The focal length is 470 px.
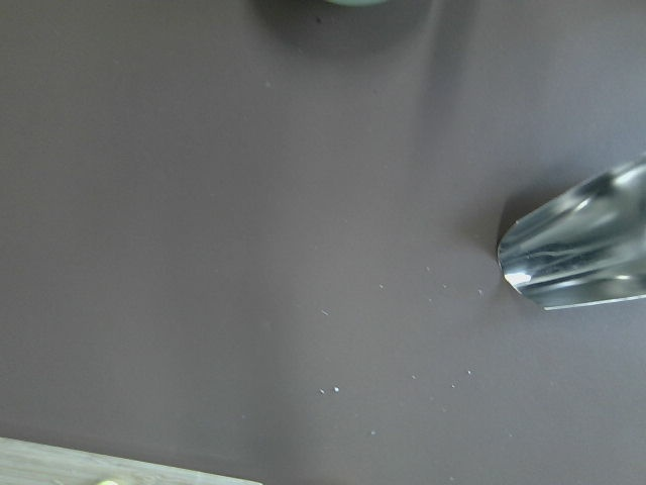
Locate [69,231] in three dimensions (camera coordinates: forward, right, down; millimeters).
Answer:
(347, -190, -7)

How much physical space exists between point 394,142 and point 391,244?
0.07 m

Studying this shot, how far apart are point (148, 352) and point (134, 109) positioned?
181 millimetres

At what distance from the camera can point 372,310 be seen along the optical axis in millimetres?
357

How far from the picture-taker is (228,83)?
341 millimetres

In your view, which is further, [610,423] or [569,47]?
[610,423]

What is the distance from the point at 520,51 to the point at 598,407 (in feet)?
0.93

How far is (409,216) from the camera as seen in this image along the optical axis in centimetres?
35.2

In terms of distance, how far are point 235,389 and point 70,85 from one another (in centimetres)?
25.7

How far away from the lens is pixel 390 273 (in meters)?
0.35

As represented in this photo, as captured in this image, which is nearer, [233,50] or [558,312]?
[233,50]

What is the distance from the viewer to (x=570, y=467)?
0.37 m

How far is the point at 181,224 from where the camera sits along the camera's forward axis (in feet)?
1.14

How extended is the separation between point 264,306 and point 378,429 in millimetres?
132

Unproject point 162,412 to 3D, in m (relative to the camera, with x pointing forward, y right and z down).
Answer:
(0.361, -0.125, 0.133)

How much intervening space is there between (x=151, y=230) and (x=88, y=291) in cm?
6.7

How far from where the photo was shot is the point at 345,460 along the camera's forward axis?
0.37 meters

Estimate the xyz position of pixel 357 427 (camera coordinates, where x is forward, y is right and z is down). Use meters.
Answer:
(0.365, 0.026, 0.146)

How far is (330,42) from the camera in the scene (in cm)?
34.0

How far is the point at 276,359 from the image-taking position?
359mm
